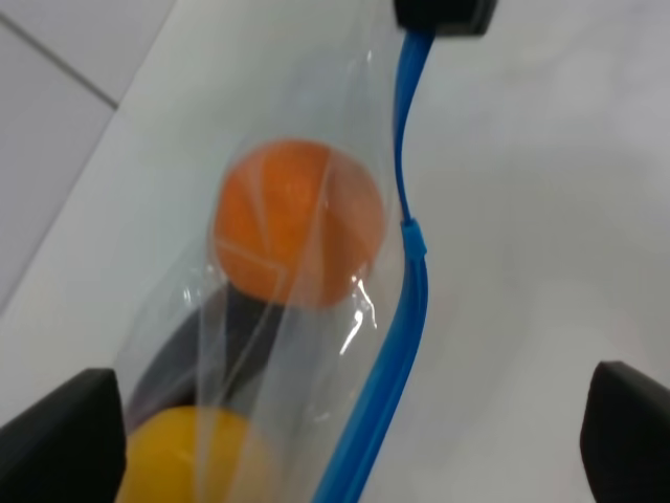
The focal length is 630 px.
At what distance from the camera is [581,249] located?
0.338 meters

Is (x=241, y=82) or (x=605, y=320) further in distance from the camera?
(x=241, y=82)

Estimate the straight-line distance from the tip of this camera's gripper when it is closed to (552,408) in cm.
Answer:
21.3

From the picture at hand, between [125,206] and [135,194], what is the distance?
0.57 inches

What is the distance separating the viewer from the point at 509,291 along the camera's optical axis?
0.349 meters

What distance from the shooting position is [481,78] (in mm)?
435

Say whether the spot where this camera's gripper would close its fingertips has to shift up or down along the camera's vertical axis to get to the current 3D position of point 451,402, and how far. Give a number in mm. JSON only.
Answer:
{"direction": "down", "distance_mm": 48}

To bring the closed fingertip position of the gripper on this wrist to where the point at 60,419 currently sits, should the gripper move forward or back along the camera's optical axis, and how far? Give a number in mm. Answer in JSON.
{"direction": "back", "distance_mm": 25}

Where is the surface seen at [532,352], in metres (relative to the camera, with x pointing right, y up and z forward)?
(0.098, -0.049, 0.325)

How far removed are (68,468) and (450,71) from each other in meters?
0.407

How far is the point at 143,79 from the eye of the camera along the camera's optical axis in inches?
25.84

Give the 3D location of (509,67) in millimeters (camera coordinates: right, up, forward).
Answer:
(112, 125, 425)

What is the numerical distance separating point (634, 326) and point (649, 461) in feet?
0.732

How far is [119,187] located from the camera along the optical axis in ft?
1.929

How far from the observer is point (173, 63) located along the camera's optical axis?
2.096 ft

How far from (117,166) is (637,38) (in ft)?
1.478

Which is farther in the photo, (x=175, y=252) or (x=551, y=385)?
(x=175, y=252)

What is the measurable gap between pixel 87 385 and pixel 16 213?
0.509 meters

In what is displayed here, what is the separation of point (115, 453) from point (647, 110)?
0.337 metres

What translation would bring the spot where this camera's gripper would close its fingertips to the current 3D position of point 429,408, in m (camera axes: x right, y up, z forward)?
(0.044, -0.052, 0.217)

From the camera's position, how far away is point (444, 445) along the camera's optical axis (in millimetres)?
327

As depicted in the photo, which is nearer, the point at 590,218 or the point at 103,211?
the point at 590,218

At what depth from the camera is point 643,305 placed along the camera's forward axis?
1.008ft

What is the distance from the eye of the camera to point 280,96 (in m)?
0.525

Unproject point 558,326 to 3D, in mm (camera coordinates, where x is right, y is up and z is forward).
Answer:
(111, -36, 325)
